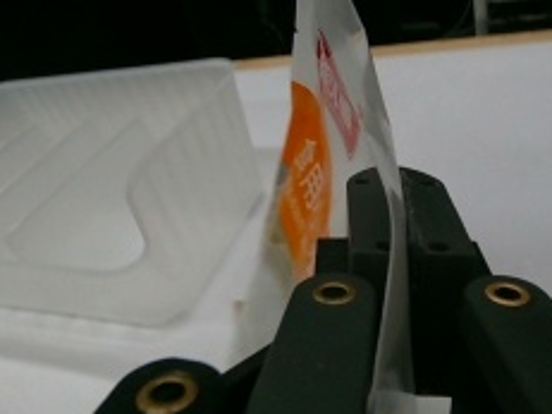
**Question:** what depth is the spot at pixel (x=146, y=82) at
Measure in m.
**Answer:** approximately 0.358 m

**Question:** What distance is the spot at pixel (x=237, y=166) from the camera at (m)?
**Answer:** approximately 0.324 m

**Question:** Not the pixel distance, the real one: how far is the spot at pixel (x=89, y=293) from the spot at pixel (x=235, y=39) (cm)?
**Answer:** approximately 153.2 cm

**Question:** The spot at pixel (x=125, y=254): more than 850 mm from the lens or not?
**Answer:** no

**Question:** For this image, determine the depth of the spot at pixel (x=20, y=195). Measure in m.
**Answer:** approximately 0.357 m

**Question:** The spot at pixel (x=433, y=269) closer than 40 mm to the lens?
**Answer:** no

